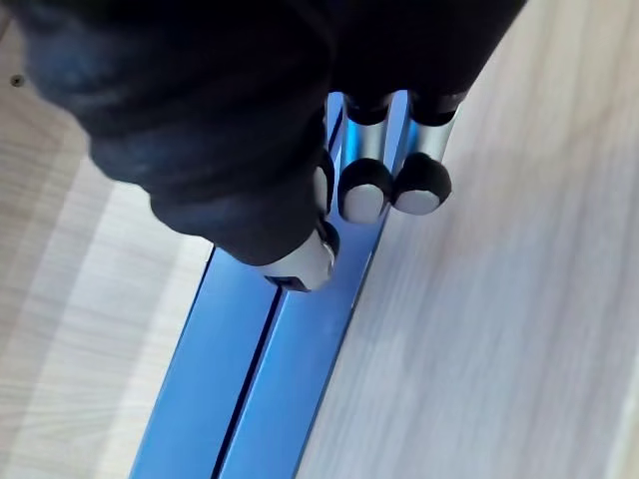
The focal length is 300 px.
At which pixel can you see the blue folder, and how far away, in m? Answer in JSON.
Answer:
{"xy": [270, 369], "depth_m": 0.117}

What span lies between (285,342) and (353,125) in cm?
8.8

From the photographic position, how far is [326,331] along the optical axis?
12.2cm

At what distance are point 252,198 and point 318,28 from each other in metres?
0.03

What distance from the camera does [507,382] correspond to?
0.13m

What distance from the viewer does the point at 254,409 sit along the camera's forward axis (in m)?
0.12

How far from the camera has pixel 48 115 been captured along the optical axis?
31.1cm

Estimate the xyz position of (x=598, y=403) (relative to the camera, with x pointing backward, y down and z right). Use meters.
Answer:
(-0.114, 0.059, 0.111)

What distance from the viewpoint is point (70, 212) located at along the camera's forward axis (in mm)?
320

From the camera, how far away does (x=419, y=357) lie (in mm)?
150

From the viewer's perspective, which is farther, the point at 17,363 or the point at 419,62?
the point at 17,363

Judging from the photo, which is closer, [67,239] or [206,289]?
[206,289]

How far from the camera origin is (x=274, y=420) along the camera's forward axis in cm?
11.9

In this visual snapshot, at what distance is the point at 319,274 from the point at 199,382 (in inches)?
2.40

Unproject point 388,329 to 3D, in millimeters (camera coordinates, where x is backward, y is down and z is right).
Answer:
(-160, 42, 42)

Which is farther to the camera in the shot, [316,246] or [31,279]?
[31,279]

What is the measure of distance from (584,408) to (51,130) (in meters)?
0.46

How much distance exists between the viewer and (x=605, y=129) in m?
0.13
